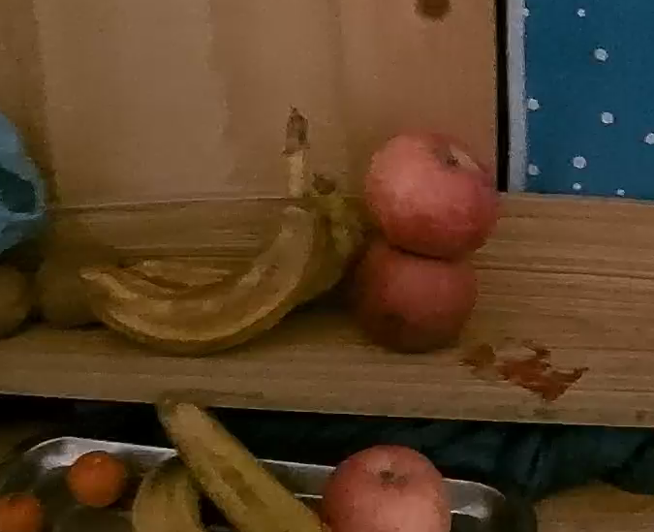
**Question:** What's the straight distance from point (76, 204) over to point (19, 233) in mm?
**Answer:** They're about 50 millimetres apart.

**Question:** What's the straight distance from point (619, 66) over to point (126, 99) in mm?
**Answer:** They're about 298 millimetres apart.

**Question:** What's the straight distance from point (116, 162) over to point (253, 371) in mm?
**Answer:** They're about 180 millimetres apart.

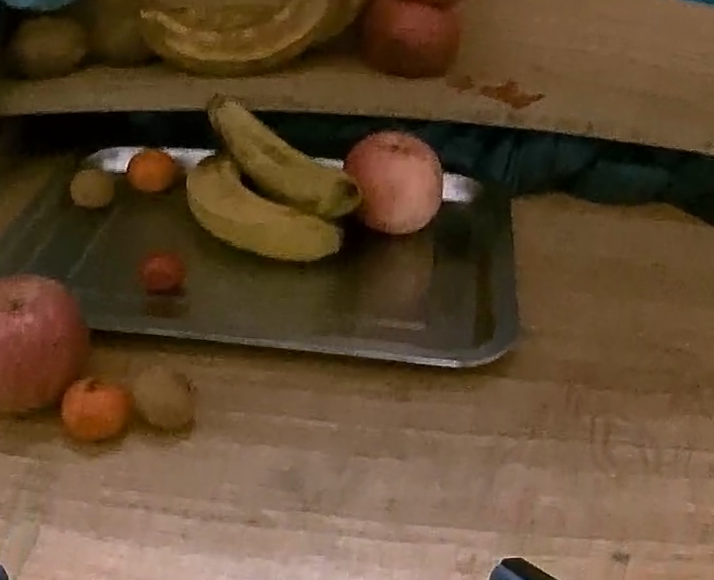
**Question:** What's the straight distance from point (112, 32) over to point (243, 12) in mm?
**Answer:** They're about 98 millimetres apart.

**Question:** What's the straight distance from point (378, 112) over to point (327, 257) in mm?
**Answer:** They're about 110 millimetres apart.

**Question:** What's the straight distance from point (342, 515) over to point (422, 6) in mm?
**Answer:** They're about 340 millimetres apart.

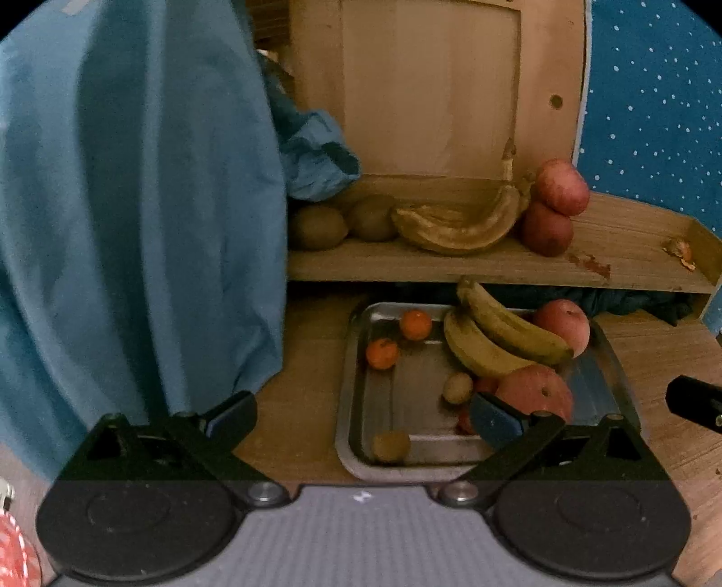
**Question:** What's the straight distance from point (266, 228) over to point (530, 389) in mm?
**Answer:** They're about 257 millimetres apart.

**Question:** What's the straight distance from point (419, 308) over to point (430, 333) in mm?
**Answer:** They're about 32 millimetres apart.

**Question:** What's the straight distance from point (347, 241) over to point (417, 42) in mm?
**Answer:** They're about 249 millimetres apart.

